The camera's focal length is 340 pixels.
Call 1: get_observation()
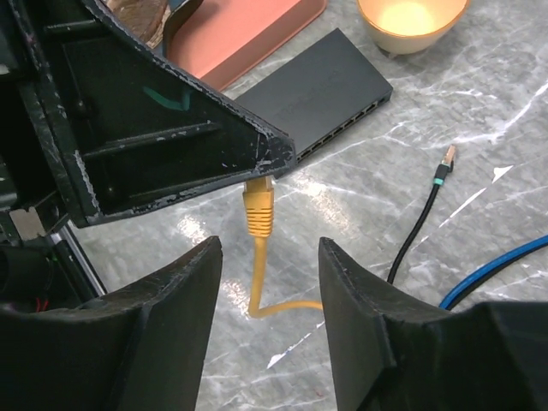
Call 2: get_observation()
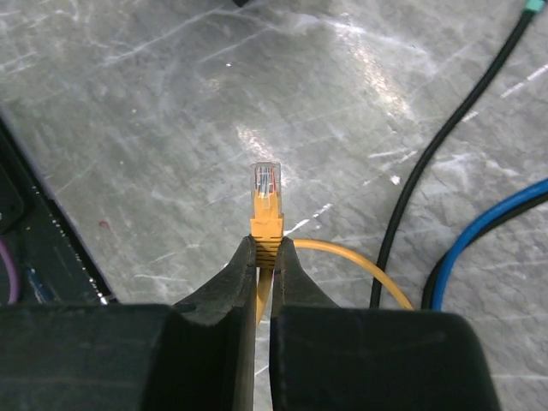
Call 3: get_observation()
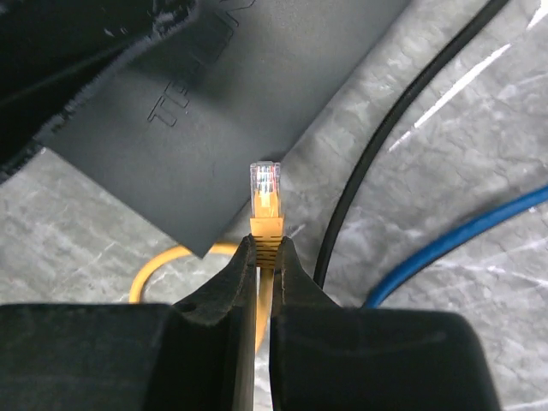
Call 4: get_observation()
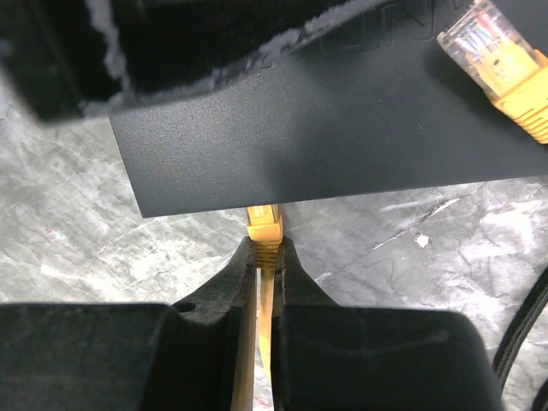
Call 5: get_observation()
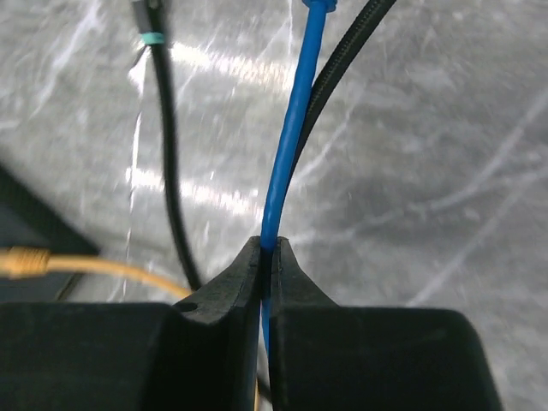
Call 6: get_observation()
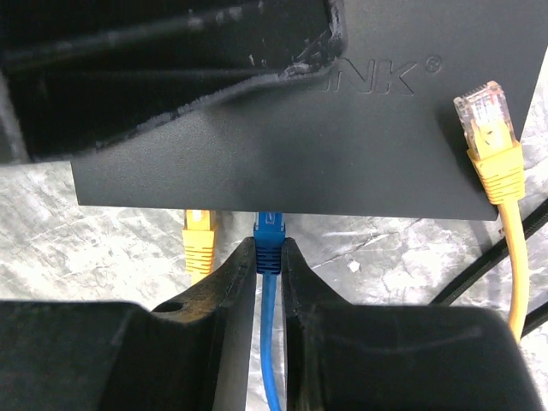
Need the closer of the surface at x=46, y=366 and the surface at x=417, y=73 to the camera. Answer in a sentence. Of the surface at x=46, y=366 and the surface at x=417, y=73, the one in front from the camera's view is the surface at x=46, y=366.
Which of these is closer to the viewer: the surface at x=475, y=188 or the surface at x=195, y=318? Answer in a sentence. Of the surface at x=475, y=188 and the surface at x=195, y=318, the camera is closer to the surface at x=195, y=318.
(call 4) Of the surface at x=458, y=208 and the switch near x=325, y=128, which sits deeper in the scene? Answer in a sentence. Out of the surface at x=458, y=208 and the switch near x=325, y=128, the one further from the camera is the surface at x=458, y=208.
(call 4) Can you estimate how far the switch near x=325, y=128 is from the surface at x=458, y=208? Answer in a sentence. As the crow flies, the surface at x=458, y=208 to the switch near x=325, y=128 is 67 mm.
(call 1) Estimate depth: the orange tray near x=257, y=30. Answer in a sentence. Along the camera's viewing axis, the orange tray near x=257, y=30 is 384 mm out.
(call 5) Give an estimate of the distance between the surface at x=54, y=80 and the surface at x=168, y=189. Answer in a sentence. As the crow flies, the surface at x=54, y=80 to the surface at x=168, y=189 is 95 mm.
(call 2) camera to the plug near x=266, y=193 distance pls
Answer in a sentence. The depth at the plug near x=266, y=193 is 130 mm.
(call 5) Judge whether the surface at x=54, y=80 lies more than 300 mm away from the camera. No
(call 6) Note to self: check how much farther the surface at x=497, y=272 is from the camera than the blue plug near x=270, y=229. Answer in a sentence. From the camera, the surface at x=497, y=272 is more distant than the blue plug near x=270, y=229 by 26 mm.
